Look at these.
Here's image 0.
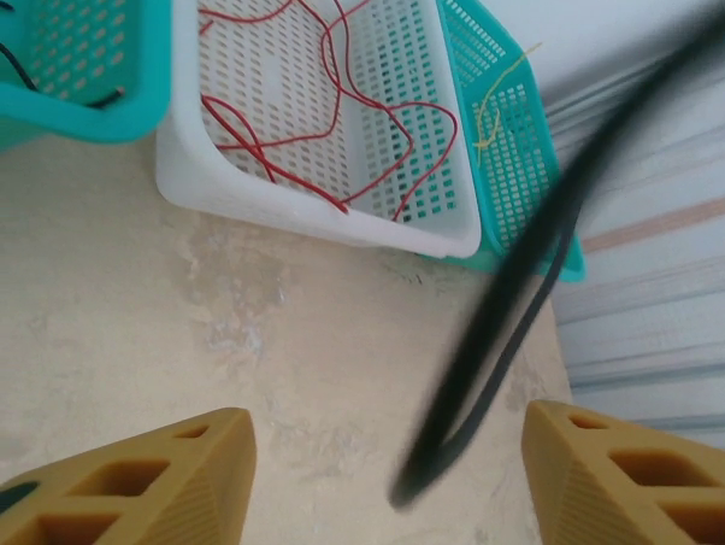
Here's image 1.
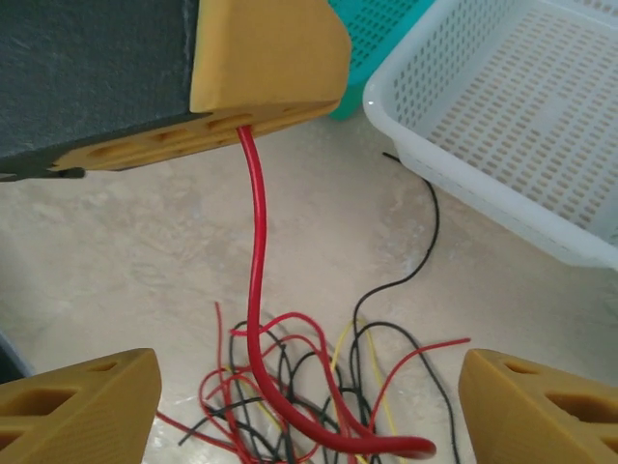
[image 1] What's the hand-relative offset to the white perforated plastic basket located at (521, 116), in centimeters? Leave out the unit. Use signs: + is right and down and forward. 21.9, -0.1, 33.8
